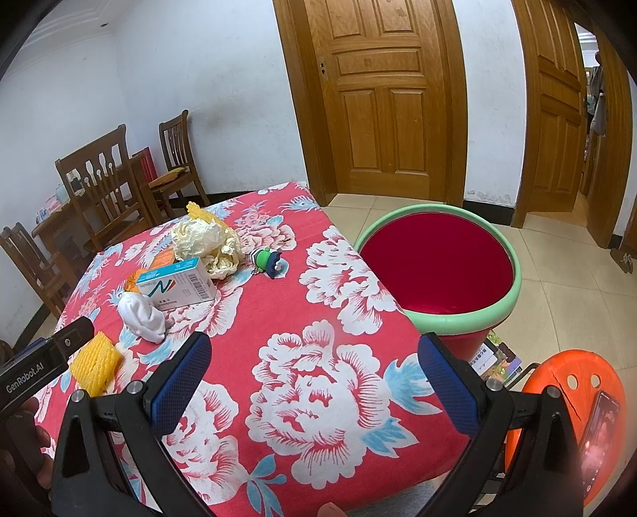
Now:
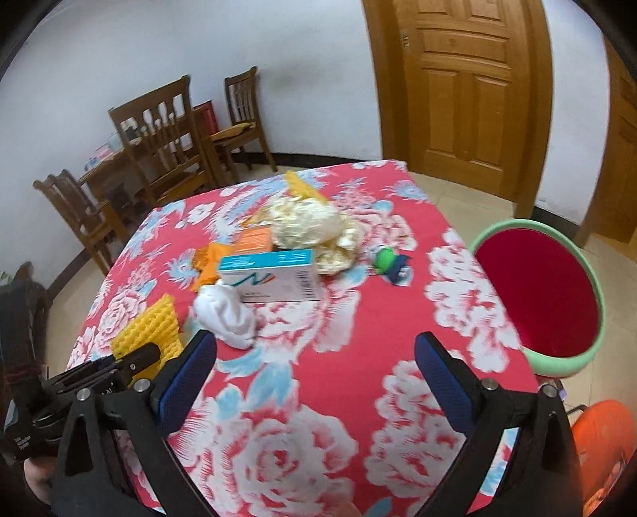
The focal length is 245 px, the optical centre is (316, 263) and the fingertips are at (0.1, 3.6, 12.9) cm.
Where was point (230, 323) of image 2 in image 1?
[143, 319]
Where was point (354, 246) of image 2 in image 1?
[233, 251]
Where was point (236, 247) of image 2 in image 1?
[150, 266]
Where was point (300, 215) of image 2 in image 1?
[189, 232]
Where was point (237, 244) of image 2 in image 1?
[151, 264]
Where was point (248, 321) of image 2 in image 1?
[158, 319]
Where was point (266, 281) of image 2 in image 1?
[170, 288]
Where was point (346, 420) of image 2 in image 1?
[230, 386]
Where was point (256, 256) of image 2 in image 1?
[161, 269]
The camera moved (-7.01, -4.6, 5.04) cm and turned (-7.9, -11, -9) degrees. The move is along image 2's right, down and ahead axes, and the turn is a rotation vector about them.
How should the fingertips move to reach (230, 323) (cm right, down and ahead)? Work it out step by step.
In image 1: (143, 319)
Lens distortion: significant, but it mostly cancels in the depth
Without the rotation = (143, 319) rotated by (7.9, 11, 9) degrees = (204, 260)
Parallax in y = 260 - 323 = -63 px
Pixels from centre = 260 - 263 = -3 px
Depth = (focal length × move down - pixels from centre × move ahead) / parallax = (245 × (-4.6) - (-3) × 5.04) / (-63) = (-1127 - (-15.12)) / (-63) = -1111.88 / (-63) = 17.6 cm
Right of the camera ≈ -6.6 cm
Down from the camera ≈ 4.6 cm
From the fingertips = (right, down, depth) - fingertips = (-6.6, 4.6, 17.6) - (0.1, 3.6, 12.9) = (-6.7, 1.0, 4.7) cm
Would closing now pinch that exact spot? no
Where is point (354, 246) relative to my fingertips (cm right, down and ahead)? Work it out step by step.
In image 1: (233, 251)
Lens distortion: small
Without the rotation = (233, 251) rotated by (7.9, 11, 9) degrees = (287, 209)
Parallax in x = 287 - 354 = -67 px
Pixels from centre = 287 - 316 = -29 px
Depth = (focal length × move right - pixels from centre × move ahead) / parallax = (245 × (-7.01) - (-29) × 5.04) / (-67) = (-1717.45 - (-146.16)) / (-67) = -1571.29 / (-67) = 23.5 cm
Right of the camera = (x - centre x) × depth / focal length = (354 - 316) × 23.5 / 245 = 3.6 cm
Down from the camera = (y - centre y) × depth / focal length = (246 - 263) × 23.5 / 245 = -1.6 cm
From the fingertips = (right, down, depth) - fingertips = (3.6, -1.6, 23.5) - (0.1, 3.6, 12.9) = (3.5, -5.2, 10.6) cm
Would closing now pinch that exact spot? no
